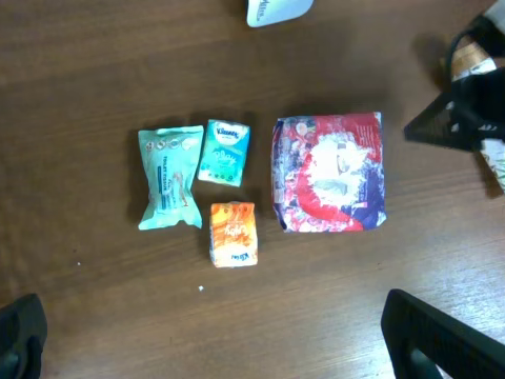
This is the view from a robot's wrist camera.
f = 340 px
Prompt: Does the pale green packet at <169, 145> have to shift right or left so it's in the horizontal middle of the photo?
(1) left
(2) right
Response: (2) right

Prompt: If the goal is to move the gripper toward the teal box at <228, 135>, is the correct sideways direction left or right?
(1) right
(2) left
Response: (1) right

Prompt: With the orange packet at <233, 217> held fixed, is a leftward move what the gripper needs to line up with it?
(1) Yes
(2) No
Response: (2) No

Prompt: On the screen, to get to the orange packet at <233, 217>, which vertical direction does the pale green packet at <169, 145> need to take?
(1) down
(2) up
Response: (1) down

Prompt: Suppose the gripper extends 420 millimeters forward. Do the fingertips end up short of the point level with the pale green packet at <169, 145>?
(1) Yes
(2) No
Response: (2) No

